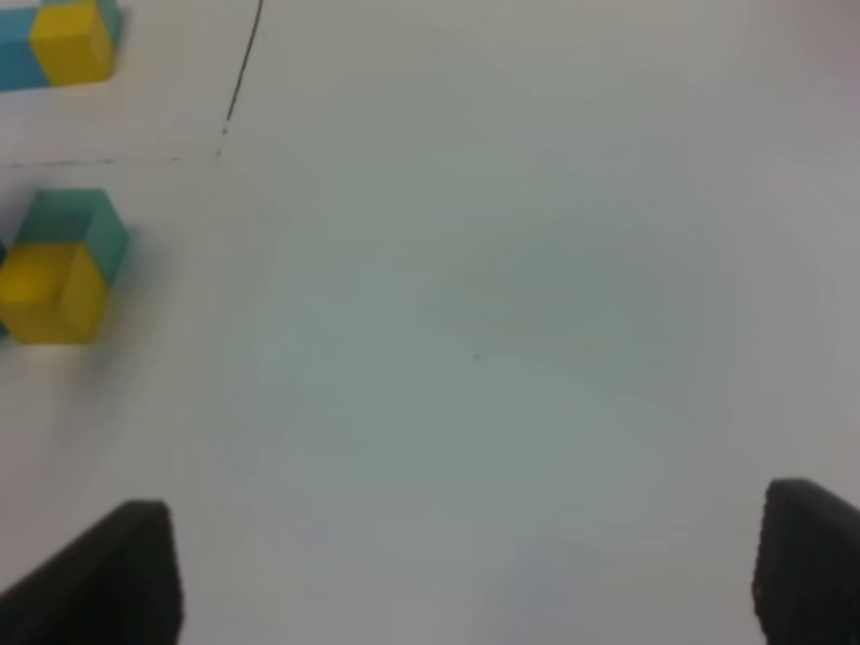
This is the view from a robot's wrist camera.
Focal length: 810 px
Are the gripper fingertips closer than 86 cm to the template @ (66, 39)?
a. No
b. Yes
b. Yes
